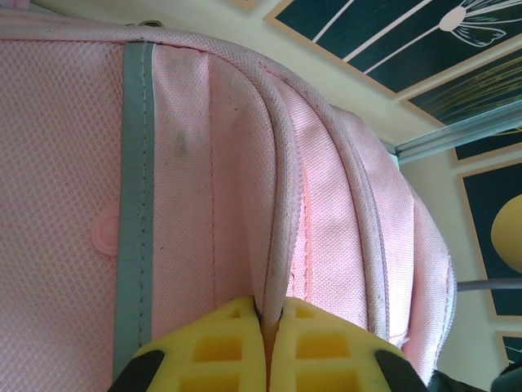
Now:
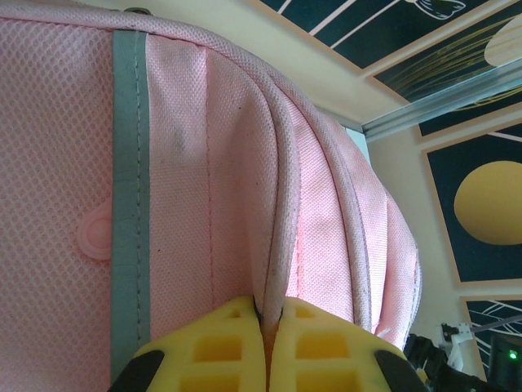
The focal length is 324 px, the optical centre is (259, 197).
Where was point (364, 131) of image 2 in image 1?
[397, 152]
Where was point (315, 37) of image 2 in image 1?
[348, 63]
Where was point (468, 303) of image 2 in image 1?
[504, 338]
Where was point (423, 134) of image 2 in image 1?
[459, 158]
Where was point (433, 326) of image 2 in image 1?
[466, 361]
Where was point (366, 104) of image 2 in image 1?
[400, 127]
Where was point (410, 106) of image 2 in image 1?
[446, 129]
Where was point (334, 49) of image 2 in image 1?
[368, 74]
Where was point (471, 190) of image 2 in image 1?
[510, 218]
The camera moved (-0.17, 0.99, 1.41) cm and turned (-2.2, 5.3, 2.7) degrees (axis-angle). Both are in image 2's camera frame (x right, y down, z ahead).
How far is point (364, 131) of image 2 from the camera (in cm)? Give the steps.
Same point in image 1: (397, 152)
Lens distortion: small
Without the rotation = (397, 152) rotated by (2.2, -5.3, -2.7) degrees = (361, 135)
Shift in y = 135 - 131 = 4 px, too small to triangulate
Estimated depth ~ 86.2 cm
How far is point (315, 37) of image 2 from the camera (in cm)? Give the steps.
Same point in image 1: (348, 63)
Lens distortion: small
Without the rotation = (348, 63) rotated by (2.2, -5.3, -2.7) degrees = (311, 48)
Shift in y = 48 - 37 = 11 px
Pixels from centre = 48 - 197 = -149 px
Depth = (focal length * move down - pixels from centre * move ahead) / shift = (324 * 0.99 - (-149) * 1.41) / 11 = (320.76 - (-210.09)) / 11 = 530.85 / 11 = 48.3 cm
